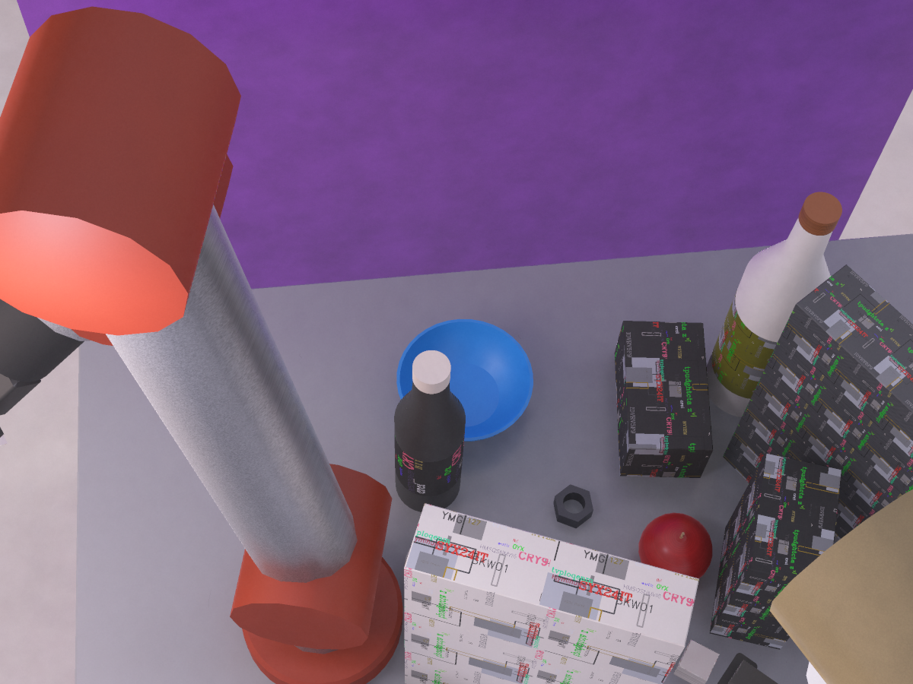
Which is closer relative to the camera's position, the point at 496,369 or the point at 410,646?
the point at 410,646

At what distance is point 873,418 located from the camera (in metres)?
1.089

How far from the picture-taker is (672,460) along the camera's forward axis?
50.84 inches

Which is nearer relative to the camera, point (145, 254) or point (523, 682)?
point (145, 254)

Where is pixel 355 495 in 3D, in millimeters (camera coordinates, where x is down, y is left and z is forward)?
(117, 77, 1087)

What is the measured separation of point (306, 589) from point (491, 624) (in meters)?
0.139

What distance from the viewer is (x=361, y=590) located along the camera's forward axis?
106.8 cm

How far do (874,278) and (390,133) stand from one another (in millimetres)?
521

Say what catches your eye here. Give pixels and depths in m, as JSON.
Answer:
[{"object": "block", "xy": [696, 663], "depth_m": 1.214}]

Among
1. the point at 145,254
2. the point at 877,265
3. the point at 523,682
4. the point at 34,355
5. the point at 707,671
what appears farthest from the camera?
the point at 877,265

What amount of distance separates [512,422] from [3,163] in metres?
0.740

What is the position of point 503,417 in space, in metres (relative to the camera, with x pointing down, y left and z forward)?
(0.071, -0.044, 1.334)

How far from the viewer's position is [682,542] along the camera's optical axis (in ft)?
4.040

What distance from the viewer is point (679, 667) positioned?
1.215 meters

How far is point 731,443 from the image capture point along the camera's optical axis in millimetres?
1305

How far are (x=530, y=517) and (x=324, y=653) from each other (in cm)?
23.0

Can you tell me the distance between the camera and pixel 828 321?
1077 millimetres

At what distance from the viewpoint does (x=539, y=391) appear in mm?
1364
